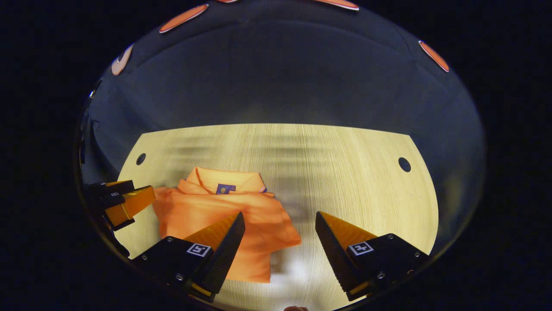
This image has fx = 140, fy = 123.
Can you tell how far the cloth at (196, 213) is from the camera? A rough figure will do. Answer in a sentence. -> I'd estimate 20 centimetres.
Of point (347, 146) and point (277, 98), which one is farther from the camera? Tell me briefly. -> Point (347, 146).
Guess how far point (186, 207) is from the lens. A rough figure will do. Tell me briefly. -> Estimated at 21 centimetres.
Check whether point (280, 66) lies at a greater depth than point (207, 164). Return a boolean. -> False
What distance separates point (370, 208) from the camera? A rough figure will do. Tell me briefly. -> Depth: 22 centimetres.
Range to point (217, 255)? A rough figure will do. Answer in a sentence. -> I'd estimate 6 centimetres.
